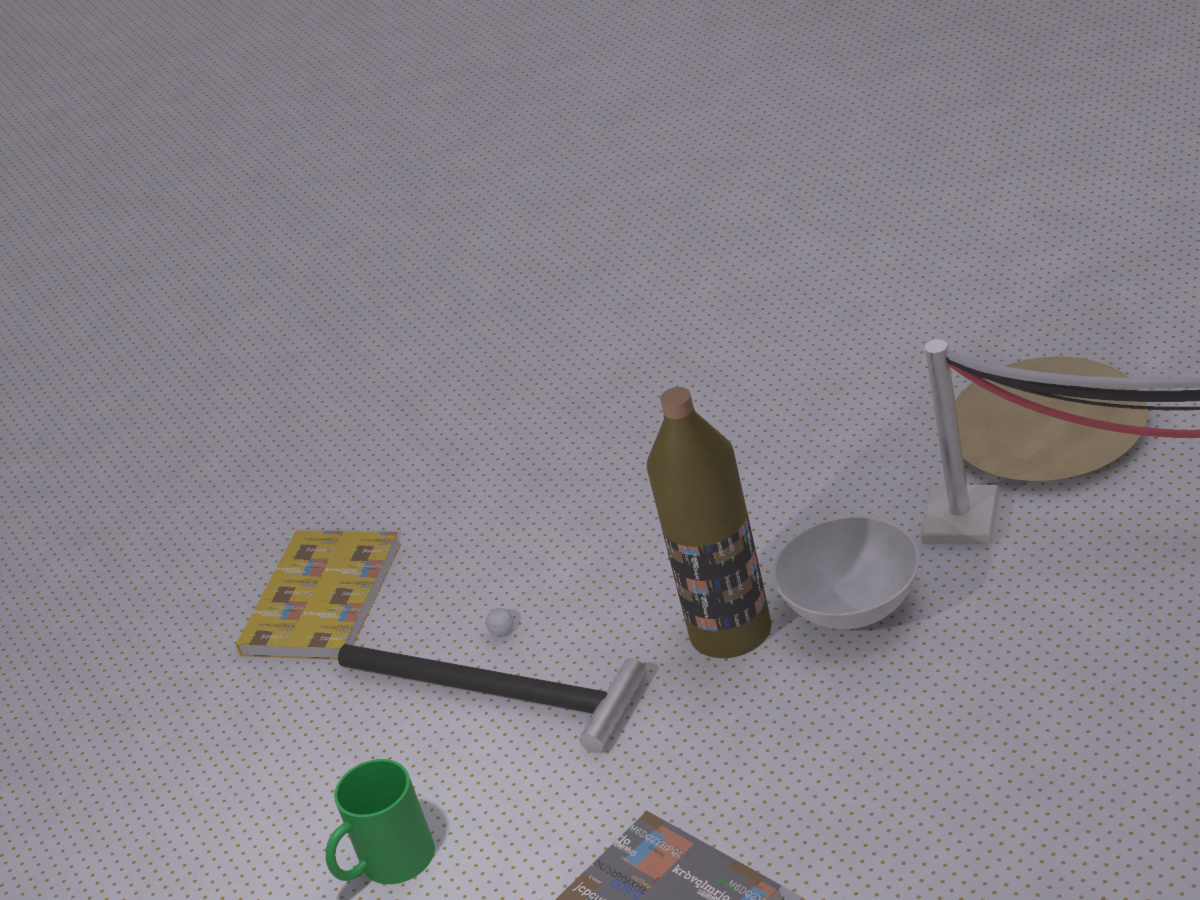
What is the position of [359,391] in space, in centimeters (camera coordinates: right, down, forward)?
(-30.3, -7.4, 288.0)

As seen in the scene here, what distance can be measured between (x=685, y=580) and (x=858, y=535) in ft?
0.716

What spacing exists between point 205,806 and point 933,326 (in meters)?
1.030

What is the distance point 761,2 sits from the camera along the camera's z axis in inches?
136.41

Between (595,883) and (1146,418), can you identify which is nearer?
(595,883)

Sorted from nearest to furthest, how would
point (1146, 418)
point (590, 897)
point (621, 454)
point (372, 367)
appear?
1. point (590, 897)
2. point (1146, 418)
3. point (621, 454)
4. point (372, 367)

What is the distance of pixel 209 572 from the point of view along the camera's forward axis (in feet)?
8.712

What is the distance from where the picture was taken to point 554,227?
3.087m

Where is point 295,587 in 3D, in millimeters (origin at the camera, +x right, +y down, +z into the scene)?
(-343, 155, 2572)

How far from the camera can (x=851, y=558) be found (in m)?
2.420

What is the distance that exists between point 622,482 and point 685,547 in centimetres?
36.0

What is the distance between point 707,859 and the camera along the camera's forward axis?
2.130 meters

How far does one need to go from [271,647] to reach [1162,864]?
99.2cm

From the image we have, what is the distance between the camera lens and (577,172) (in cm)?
318.7

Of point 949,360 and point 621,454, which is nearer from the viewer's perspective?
point 949,360

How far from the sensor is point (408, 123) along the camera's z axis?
339.8 cm

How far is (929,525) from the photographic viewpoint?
2.437 metres
